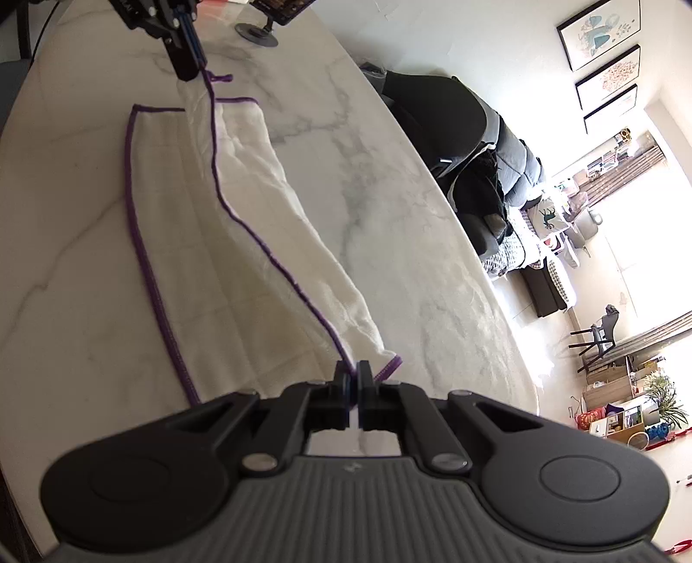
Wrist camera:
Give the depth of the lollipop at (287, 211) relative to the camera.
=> not in frame
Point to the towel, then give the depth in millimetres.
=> (242, 208), 209 mm
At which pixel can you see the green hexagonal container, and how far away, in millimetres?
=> not visible
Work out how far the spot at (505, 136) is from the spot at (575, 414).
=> 2911 mm
